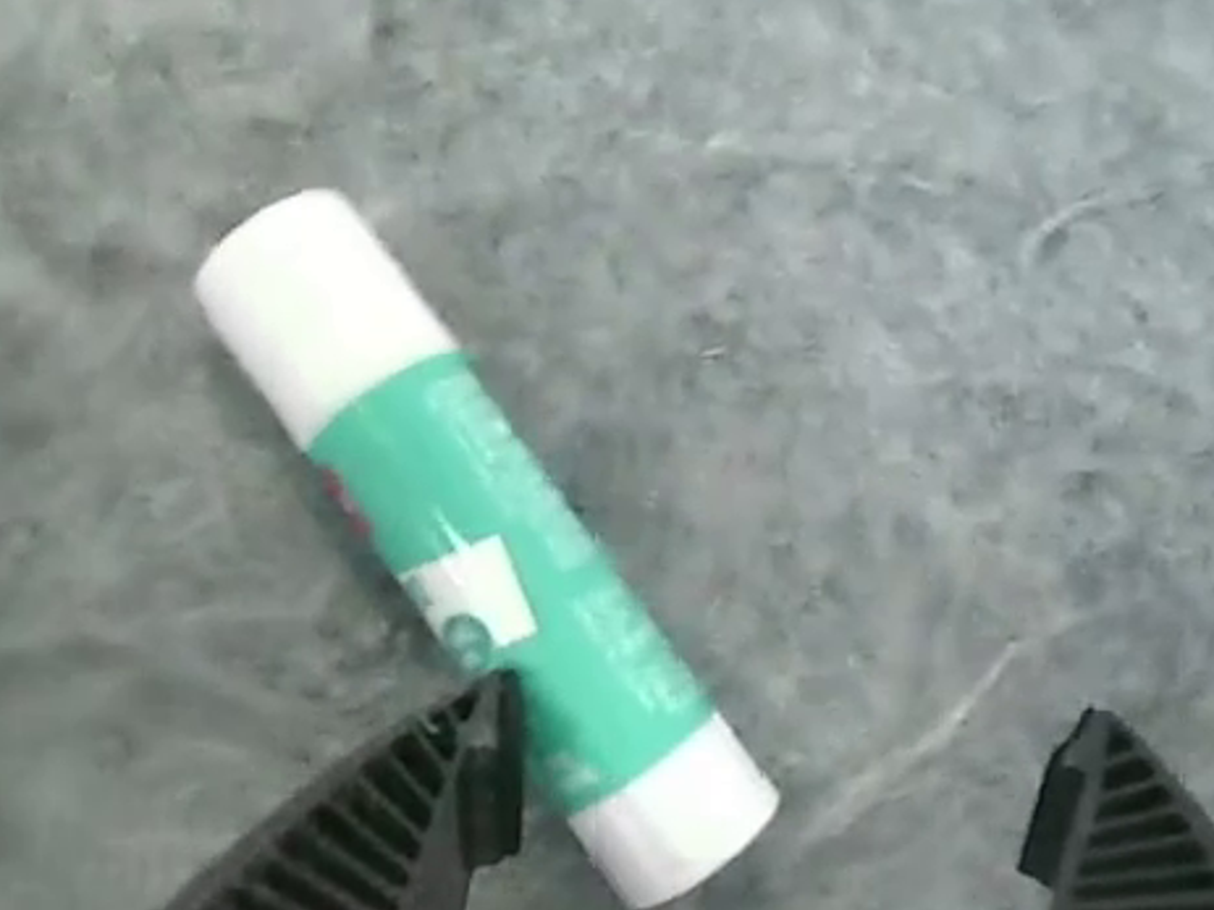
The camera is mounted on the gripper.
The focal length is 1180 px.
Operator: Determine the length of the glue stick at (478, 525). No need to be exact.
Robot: 3 in
